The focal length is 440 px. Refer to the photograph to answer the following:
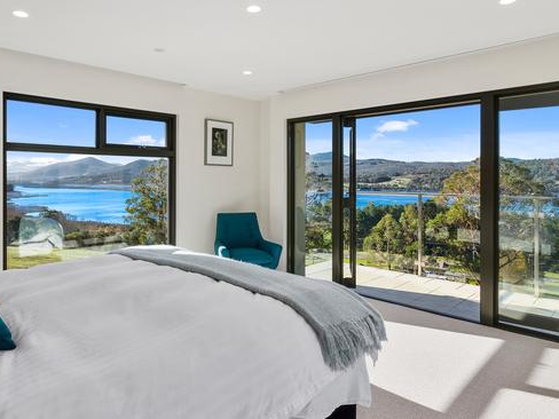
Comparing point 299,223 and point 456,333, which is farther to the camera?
point 299,223

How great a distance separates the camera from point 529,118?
367 cm

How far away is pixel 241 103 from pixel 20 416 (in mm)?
4786

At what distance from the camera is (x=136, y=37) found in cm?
325

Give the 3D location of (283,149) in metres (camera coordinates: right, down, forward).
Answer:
(0.04, -0.74, 5.42)

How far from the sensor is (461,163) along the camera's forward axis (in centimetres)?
457

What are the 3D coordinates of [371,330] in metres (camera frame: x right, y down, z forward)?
(0.43, 0.57, 2.08)

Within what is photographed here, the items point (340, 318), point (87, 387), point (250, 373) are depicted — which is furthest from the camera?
point (340, 318)

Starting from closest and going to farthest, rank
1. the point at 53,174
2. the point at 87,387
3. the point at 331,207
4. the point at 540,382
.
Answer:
the point at 87,387 → the point at 540,382 → the point at 53,174 → the point at 331,207

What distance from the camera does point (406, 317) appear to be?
4.04 metres

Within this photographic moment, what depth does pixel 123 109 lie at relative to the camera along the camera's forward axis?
438 cm

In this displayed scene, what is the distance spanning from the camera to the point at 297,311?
1.89m

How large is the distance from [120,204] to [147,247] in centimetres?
162

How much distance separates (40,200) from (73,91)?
1.08 m

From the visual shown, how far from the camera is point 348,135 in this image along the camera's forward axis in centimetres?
491

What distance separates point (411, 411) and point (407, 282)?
110 inches

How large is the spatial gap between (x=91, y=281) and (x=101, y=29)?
1.90m

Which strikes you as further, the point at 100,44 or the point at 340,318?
the point at 100,44

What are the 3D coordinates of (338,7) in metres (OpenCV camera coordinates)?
(0.37, -1.28, 2.79)

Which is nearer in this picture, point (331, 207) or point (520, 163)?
point (520, 163)

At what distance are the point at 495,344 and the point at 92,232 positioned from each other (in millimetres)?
3761

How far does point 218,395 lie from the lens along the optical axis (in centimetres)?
139

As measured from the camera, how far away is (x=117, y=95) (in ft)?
14.1
